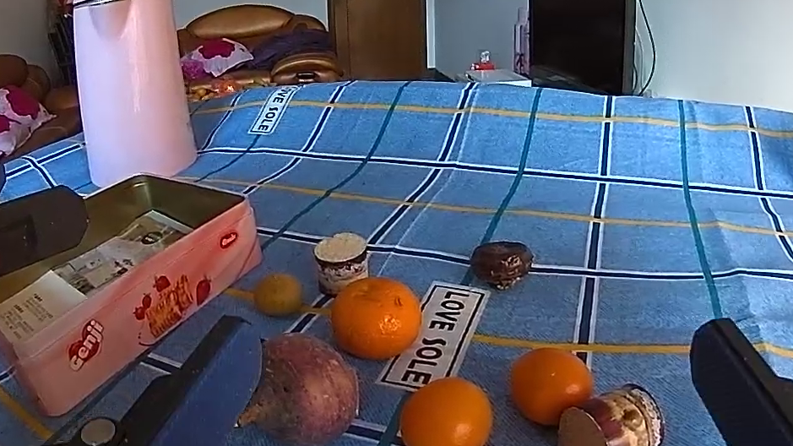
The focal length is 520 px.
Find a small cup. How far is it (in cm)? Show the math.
Pixel: (344, 258)
Endpoints: (316, 266), (368, 259)
Span in pixels = sqrt((368 - 316)**2 + (266 - 259)**2) = 52 px
Physical span ~ 3.2 cm
Distance from the camera = focal length * physical span / span in pixels = 520 * 3.2 / 52 = 32.0 cm
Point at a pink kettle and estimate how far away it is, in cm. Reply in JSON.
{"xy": [133, 98], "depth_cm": 46.1}
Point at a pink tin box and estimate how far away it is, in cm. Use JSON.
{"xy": [208, 231], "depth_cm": 29.3}
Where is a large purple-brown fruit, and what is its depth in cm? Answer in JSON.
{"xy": [306, 399], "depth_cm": 18.0}
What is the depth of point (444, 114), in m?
0.555
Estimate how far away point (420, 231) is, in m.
0.388
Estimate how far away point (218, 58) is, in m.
3.278
